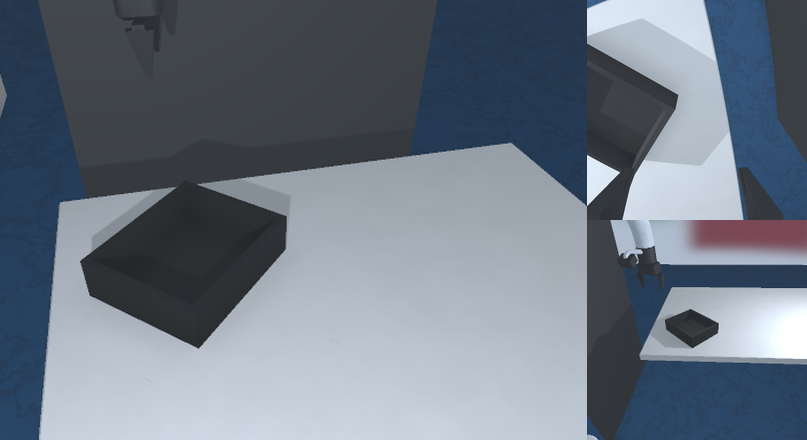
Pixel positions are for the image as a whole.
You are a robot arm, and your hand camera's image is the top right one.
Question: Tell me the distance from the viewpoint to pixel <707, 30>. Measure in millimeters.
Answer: 282

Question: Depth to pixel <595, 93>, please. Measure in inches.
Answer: 12.5

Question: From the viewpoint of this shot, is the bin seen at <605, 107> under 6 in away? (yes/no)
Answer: no

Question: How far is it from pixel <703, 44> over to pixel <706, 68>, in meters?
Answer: 0.034

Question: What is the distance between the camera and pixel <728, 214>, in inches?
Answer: 17.6

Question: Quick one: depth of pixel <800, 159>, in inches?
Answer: 53.0

